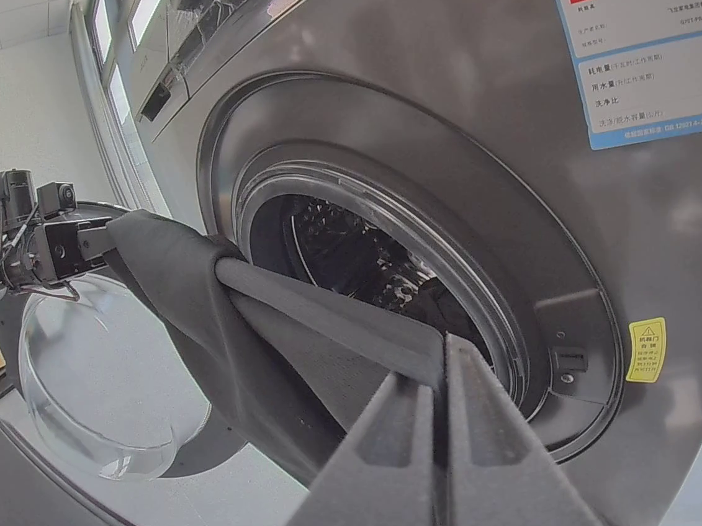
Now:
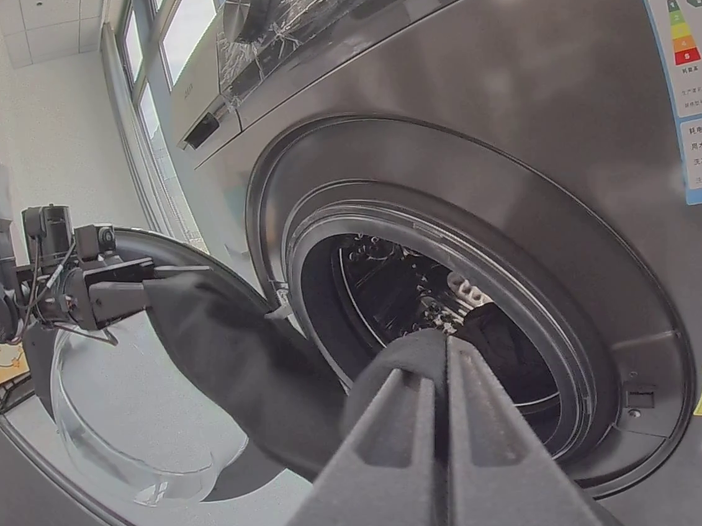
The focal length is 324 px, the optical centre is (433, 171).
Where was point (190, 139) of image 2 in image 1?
[146, 111]
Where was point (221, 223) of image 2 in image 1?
[179, 194]
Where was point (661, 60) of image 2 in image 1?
[556, 0]
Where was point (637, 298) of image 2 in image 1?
[555, 252]
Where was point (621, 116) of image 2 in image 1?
[520, 61]
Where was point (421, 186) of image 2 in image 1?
[346, 142]
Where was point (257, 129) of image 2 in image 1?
[203, 95]
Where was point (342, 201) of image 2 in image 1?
[282, 162]
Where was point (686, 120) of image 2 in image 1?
[585, 60]
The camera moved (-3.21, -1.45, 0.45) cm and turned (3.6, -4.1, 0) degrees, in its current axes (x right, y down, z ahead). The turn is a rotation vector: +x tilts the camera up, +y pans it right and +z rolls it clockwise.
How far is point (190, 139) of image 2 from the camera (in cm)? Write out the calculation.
In image 1: (146, 111)
Lens distortion: too large to triangulate
Depth by eye ≈ 34.4 cm
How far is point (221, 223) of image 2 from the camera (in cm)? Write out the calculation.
In image 1: (179, 194)
Lens distortion: too large to triangulate
Depth by eye ≈ 38.5 cm
